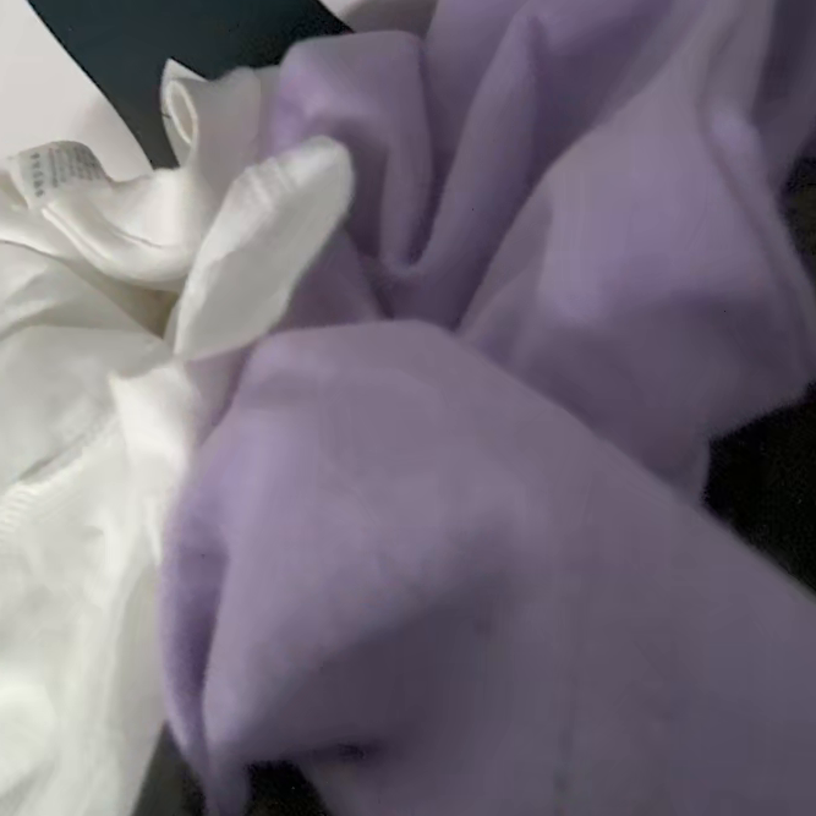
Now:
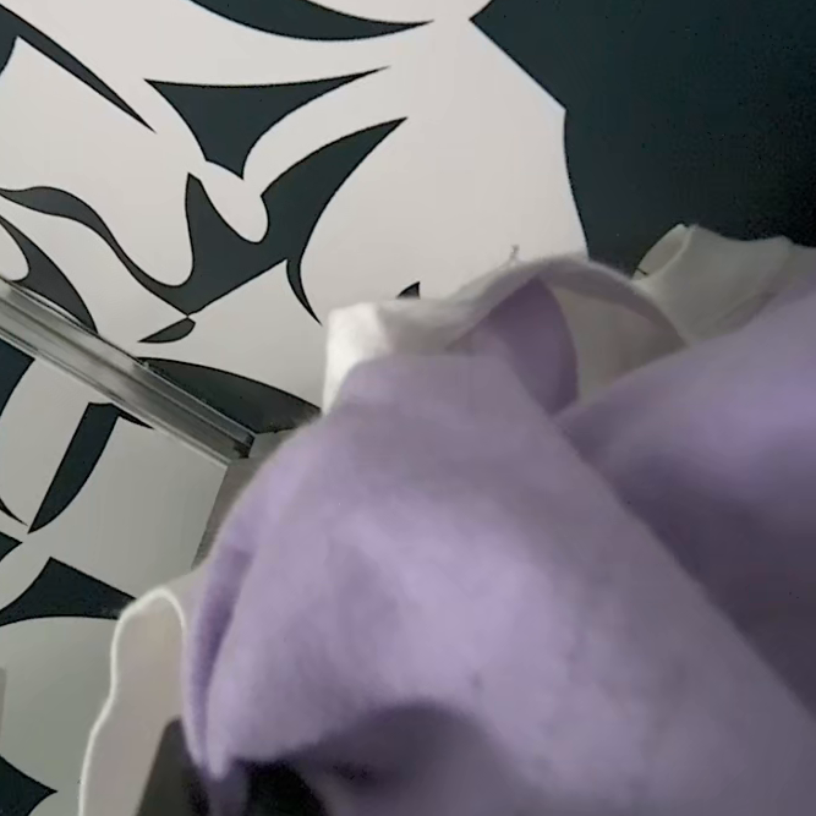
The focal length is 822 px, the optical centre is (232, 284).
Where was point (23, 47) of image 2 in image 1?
out of view
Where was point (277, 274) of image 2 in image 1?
out of view
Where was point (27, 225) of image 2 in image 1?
out of view
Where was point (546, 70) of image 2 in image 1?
out of view
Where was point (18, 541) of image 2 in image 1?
out of view
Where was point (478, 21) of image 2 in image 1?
out of view
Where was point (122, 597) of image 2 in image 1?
out of view
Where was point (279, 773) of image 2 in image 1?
on the gripper
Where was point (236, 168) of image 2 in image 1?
out of view
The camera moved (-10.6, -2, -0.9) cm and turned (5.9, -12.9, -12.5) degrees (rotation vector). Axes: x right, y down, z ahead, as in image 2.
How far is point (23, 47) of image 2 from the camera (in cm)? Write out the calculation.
In image 1: out of view, so can't triangulate
Estimated depth ≈ 37.9 cm
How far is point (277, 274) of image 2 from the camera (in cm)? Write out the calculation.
In image 1: out of view, so can't triangulate
Estimated depth ≈ 46.1 cm
